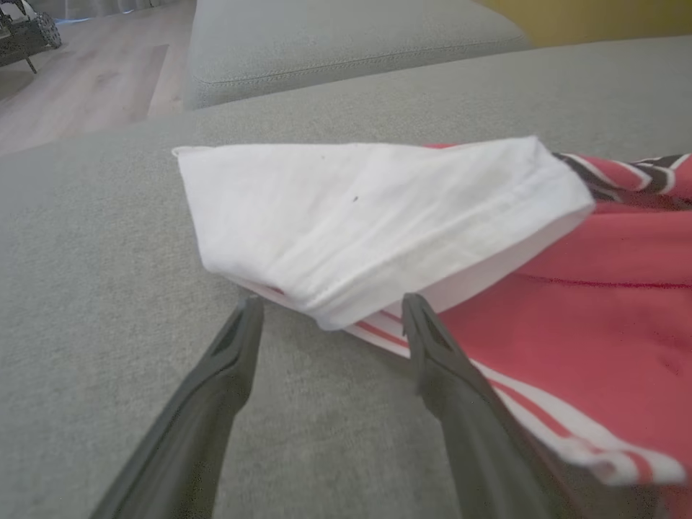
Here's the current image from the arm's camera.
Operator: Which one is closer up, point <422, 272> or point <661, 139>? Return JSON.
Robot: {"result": "point <422, 272>"}
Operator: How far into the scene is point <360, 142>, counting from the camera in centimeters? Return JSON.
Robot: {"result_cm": 22.9}
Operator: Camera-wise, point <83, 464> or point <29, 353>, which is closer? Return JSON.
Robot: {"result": "point <83, 464>"}
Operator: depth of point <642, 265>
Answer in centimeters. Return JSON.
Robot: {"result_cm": 11.9}
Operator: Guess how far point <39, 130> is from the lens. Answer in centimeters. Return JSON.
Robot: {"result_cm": 118.3}
